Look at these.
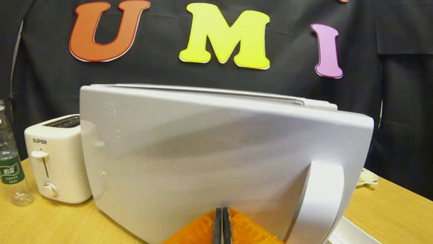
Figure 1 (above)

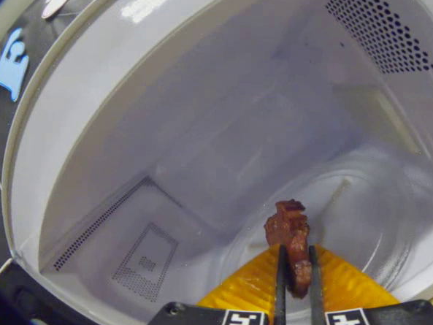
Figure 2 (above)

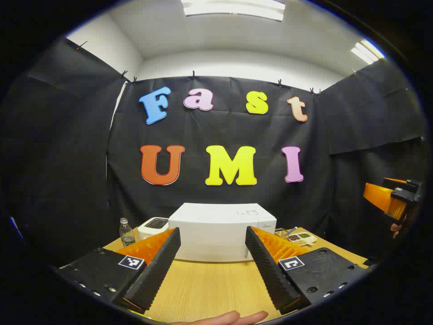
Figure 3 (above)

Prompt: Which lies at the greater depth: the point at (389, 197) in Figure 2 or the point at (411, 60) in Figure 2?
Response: point at (389, 197) in Figure 2

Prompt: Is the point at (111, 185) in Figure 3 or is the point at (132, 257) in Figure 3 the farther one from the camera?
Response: point at (111, 185) in Figure 3

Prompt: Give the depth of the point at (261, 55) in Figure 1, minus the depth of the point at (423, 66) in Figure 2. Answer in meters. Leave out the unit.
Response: 0.648

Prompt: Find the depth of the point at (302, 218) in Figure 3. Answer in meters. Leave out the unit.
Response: 0.875

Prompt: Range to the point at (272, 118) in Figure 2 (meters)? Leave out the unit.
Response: 0.309

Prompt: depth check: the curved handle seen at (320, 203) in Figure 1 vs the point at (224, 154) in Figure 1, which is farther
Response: point at (224, 154) in Figure 1

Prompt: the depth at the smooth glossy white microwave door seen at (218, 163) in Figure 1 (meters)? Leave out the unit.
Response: 0.144

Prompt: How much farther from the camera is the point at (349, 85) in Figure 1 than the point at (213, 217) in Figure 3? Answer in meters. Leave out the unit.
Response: 0.268

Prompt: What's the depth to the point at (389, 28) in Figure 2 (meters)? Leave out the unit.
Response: 0.064

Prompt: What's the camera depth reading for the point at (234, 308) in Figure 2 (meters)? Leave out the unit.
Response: 0.079

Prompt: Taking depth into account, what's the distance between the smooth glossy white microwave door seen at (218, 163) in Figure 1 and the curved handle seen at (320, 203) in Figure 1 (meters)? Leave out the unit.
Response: 0.079

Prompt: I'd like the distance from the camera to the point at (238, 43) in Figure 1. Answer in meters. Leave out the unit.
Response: 0.691

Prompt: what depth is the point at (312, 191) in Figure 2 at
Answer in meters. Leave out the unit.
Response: 0.275

